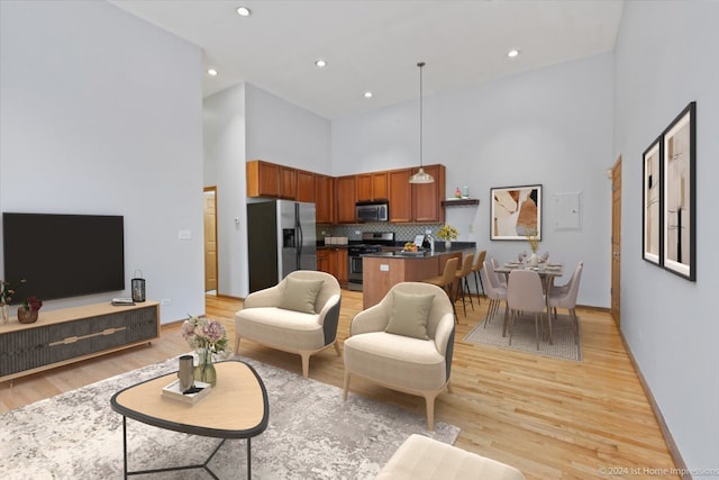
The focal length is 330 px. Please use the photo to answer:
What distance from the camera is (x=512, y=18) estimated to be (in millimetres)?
4094

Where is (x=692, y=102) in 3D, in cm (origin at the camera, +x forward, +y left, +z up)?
(166, -169, 69)

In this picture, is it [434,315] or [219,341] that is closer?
[219,341]

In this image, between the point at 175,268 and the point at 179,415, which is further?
the point at 175,268

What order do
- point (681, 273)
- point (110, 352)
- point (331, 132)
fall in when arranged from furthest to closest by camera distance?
point (331, 132) > point (110, 352) > point (681, 273)

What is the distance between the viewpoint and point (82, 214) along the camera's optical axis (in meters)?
3.55

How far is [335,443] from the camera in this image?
2.02m

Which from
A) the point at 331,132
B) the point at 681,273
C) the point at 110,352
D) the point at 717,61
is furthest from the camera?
the point at 331,132

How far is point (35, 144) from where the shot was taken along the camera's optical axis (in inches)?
127

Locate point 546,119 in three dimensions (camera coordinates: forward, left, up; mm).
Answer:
(5434, -3097, 1990)

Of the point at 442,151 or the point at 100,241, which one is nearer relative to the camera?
the point at 100,241

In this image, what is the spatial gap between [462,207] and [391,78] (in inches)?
105

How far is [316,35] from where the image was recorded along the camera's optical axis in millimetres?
4434

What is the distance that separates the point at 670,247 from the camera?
2.01 metres

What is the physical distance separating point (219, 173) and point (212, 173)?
216mm

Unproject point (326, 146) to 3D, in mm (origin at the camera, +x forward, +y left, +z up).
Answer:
(7816, 789, 2221)

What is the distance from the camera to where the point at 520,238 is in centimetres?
563

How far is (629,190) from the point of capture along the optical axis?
3.42m

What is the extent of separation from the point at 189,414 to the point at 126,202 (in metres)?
3.29

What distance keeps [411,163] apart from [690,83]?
204 inches

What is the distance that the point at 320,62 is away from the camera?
5.18 metres

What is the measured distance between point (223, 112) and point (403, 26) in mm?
3587

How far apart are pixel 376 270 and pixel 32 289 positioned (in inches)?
148
